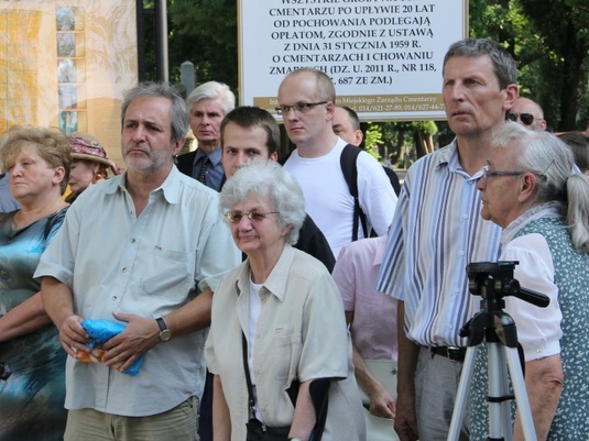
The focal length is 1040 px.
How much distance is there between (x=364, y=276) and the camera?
4.59m

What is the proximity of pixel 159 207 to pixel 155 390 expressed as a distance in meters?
0.78

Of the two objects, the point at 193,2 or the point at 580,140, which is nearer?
the point at 580,140

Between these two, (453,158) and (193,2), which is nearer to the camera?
(453,158)

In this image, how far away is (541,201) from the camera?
3.44 m

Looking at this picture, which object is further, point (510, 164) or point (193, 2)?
point (193, 2)

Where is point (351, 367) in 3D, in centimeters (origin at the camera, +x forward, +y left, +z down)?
(395, -22, 56)

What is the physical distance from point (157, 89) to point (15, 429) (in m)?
1.68

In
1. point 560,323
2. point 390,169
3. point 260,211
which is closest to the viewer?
point 560,323

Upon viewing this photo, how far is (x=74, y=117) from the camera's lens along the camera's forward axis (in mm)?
6864

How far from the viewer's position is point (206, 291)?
170 inches

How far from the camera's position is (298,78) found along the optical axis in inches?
217

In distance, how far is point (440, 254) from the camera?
3968 mm

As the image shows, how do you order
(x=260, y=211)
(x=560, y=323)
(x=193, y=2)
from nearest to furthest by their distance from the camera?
(x=560, y=323)
(x=260, y=211)
(x=193, y=2)

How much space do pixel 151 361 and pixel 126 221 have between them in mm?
602

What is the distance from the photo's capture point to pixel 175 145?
181 inches

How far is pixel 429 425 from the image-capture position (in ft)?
13.2

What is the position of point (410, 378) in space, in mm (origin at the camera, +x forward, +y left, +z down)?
(4157, -458, 629)

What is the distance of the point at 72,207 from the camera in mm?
4550

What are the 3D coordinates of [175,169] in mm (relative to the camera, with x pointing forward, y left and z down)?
(4556, 521, -222)

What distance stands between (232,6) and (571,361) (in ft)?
51.7

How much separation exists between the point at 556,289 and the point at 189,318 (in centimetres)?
159

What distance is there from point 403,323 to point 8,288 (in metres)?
1.89
